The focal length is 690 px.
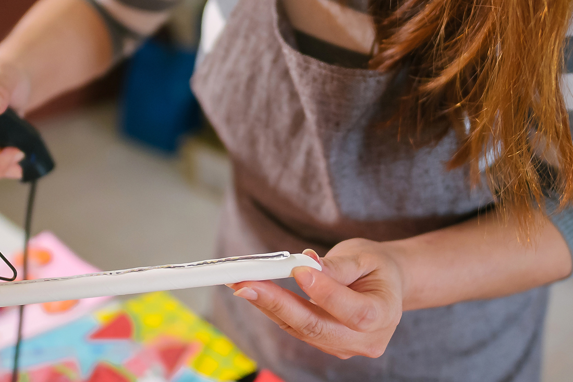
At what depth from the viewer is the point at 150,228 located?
2439 millimetres

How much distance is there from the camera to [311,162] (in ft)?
2.22

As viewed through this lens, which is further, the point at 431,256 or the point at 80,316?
the point at 80,316

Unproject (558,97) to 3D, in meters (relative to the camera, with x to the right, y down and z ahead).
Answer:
(0.20, -0.07, 0.52)

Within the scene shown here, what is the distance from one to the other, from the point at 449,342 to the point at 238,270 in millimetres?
356

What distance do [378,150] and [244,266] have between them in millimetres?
237

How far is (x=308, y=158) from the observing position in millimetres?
676

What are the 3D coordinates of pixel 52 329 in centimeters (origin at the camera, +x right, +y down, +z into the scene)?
(-27, 16, 80)

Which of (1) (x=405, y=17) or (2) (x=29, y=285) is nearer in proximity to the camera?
(2) (x=29, y=285)

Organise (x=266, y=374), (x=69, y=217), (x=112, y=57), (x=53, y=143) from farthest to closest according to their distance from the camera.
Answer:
(x=53, y=143)
(x=69, y=217)
(x=112, y=57)
(x=266, y=374)

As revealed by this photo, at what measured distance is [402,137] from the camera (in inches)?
25.0

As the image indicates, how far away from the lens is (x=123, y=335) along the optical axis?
79 centimetres

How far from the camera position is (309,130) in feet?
2.17

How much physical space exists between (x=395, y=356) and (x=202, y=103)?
36 centimetres

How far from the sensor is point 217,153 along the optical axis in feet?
8.60

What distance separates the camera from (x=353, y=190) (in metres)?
0.68

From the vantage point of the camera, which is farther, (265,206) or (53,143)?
(53,143)

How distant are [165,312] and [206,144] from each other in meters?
1.89

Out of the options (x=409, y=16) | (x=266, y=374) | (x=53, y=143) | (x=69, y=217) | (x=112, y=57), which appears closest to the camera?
(x=409, y=16)

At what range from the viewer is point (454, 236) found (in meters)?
0.62

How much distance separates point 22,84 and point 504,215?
51 cm

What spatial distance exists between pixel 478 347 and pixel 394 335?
0.09m

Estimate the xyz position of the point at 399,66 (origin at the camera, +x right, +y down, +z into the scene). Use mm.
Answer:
(99, -110, 605)
